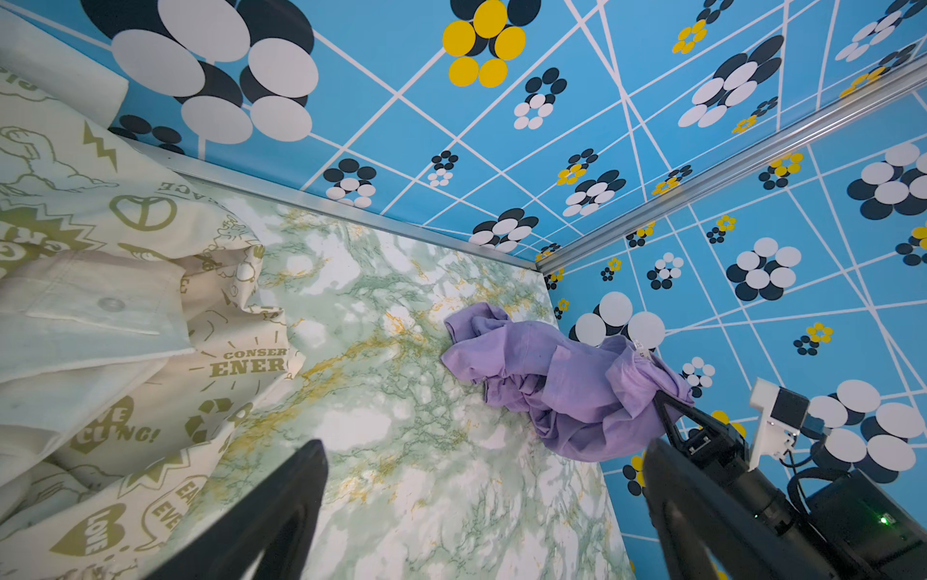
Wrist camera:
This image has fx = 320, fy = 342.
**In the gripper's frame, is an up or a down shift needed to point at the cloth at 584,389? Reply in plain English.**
For pointing at the cloth at 584,389, the required vertical shift in the gripper's own frame is down.

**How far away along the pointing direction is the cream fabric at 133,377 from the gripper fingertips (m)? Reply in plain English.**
Only counting the approach direction, the cream fabric at 133,377 is forward of the fingertip plane by 0.090 meters.

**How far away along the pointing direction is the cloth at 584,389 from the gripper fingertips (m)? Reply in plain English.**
Only counting the approach direction, the cloth at 584,389 is forward of the fingertip plane by 0.271 meters.

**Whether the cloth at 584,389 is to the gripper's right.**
yes

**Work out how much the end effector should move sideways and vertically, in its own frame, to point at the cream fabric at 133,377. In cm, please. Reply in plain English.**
The in-plane displacement from the gripper axis to the cream fabric at 133,377 amounts to 21.2 centimeters left and 5.6 centimeters down.

